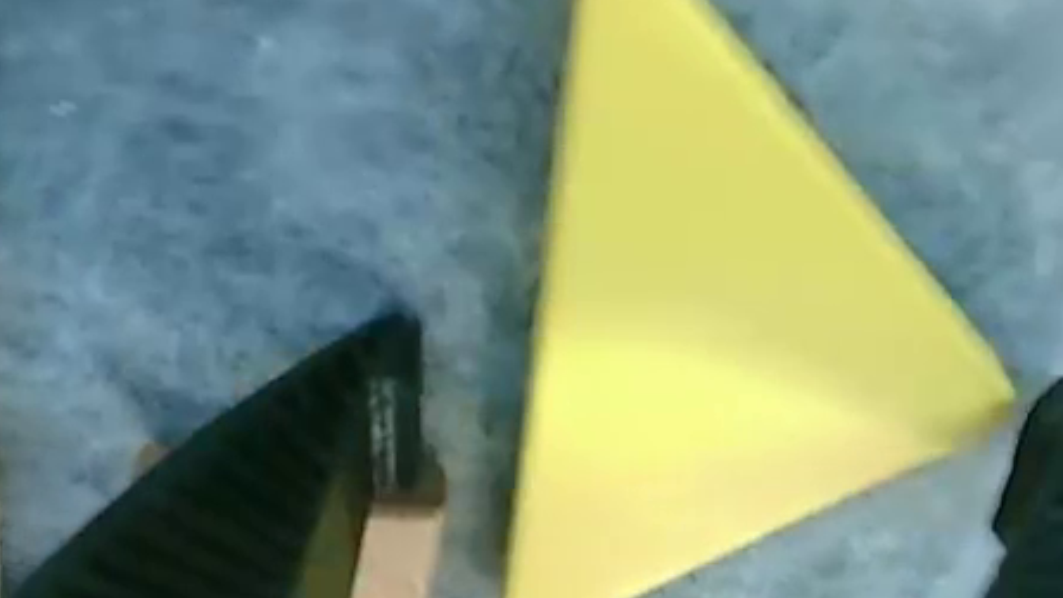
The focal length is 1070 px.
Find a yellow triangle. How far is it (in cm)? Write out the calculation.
Location: (696, 290)
Opposite edges: (542, 264), (964, 314)
Apparent span = √((964 - 542)² + (314 - 264)²) = 425 px
Real span ≈ 4.1 cm
Depth = focal length · real span / apparent span = 1070 · 4.1 / 425 = 10.3 cm
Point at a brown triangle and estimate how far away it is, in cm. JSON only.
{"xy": [402, 584], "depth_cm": 12.4}
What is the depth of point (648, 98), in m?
0.091
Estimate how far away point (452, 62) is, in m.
0.096
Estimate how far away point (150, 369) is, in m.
0.118
